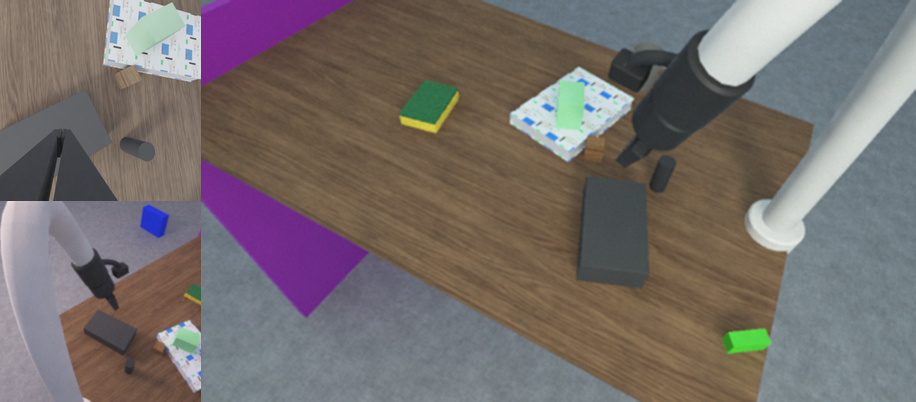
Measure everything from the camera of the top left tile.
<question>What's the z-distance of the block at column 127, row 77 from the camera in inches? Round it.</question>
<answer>11</answer>
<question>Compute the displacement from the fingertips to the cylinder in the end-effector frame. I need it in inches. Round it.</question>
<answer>right: 4 / down: 3 / forward: 4</answer>
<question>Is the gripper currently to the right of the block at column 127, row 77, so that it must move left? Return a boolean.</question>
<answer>False</answer>
